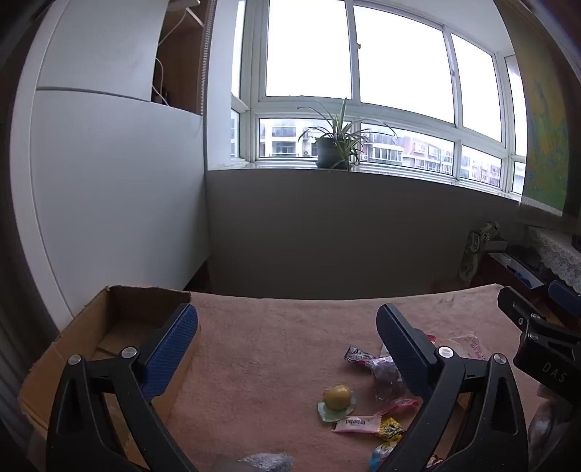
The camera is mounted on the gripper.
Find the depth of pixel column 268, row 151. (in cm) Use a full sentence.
Measured from the camera, pixel column 268, row 151 is 143.3 centimetres away.
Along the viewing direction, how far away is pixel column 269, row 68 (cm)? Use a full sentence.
The estimated depth of pixel column 269, row 68 from the camera is 119.3 centimetres.
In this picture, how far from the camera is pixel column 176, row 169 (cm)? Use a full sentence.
Seen from the camera, pixel column 176, row 169 lies at a depth of 54.4 centimetres.
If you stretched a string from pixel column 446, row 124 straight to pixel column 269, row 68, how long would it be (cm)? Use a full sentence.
Pixel column 446, row 124 and pixel column 269, row 68 sit about 138.0 centimetres from each other.
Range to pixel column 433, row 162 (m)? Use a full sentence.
In this image, the depth of pixel column 433, row 162 is roughly 1.372 metres.
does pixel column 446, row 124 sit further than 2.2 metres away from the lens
no
